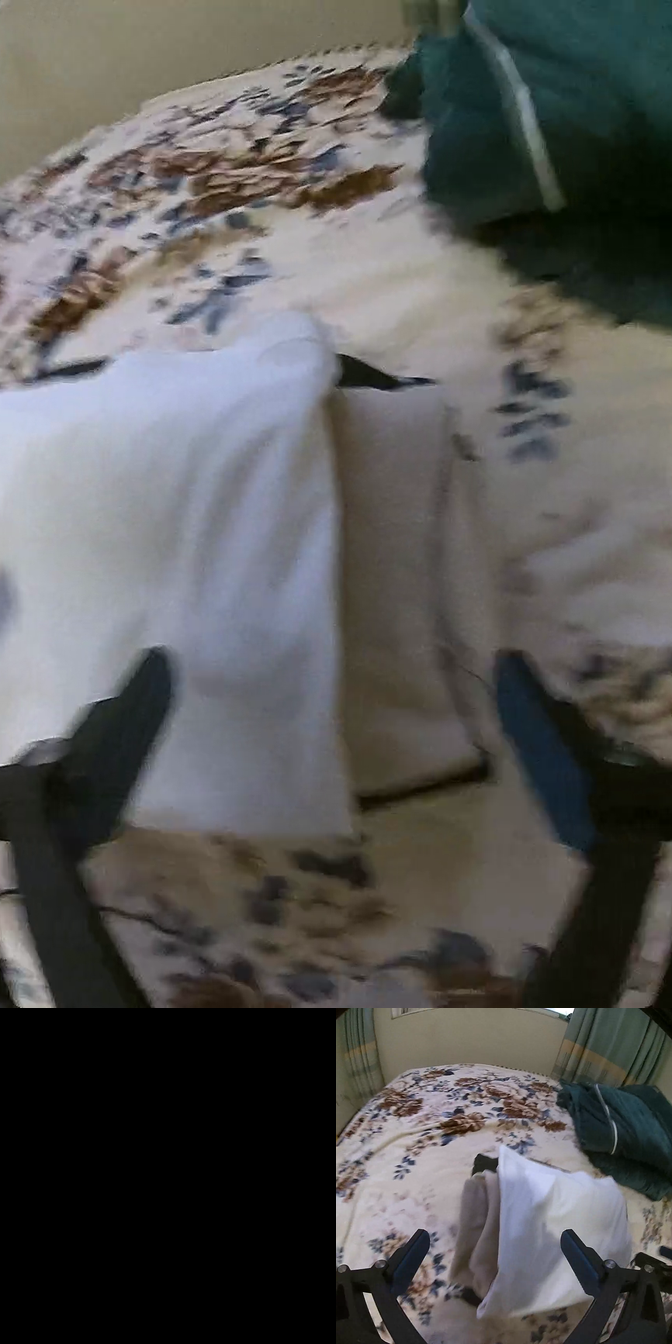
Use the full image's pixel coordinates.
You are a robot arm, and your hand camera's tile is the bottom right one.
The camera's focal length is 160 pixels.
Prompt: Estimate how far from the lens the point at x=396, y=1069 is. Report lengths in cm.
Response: about 86.6 cm

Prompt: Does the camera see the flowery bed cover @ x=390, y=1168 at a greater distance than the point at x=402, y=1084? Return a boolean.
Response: false

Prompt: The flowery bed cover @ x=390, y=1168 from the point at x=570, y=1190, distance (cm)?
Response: about 41.1 cm

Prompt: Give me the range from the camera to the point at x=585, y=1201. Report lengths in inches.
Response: about 6.1 in

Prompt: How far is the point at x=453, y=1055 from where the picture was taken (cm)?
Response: about 83.6 cm

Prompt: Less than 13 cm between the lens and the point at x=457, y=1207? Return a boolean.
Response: false

